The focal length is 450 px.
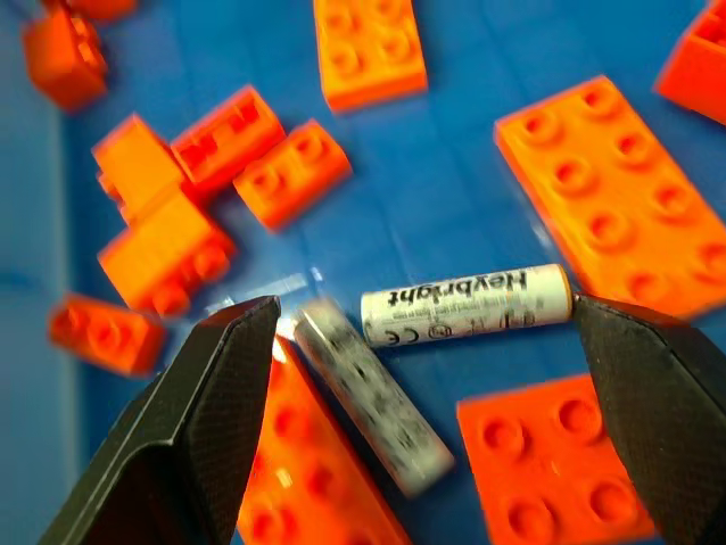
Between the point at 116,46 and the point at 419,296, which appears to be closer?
the point at 419,296

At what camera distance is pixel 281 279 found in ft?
0.43

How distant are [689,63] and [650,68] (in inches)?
0.87

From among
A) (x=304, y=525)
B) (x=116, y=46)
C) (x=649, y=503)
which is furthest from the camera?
(x=116, y=46)

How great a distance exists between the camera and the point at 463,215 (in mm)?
125

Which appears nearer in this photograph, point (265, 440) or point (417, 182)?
point (265, 440)

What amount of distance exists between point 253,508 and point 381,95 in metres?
0.12

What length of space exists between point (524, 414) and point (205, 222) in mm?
96

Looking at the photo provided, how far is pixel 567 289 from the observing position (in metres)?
0.10

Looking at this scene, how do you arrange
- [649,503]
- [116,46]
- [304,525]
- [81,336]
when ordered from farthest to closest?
1. [116,46]
2. [81,336]
3. [304,525]
4. [649,503]

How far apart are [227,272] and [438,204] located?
66 millimetres

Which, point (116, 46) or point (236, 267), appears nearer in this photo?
point (236, 267)

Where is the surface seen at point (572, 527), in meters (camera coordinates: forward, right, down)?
(0.088, 0.041, 0.050)

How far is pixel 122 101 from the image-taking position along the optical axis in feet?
0.55

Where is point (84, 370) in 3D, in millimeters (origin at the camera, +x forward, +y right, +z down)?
(131, -82, 29)

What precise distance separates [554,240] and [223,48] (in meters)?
0.14

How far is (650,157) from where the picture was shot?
0.11m

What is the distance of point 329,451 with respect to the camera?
10.5 centimetres

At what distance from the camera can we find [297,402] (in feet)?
0.36

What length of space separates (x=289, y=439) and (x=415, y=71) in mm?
110

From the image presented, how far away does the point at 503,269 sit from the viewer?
4.65 inches

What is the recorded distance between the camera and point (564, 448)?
0.09 m

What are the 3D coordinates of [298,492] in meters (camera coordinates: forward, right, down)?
(0.102, -0.015, 0.050)
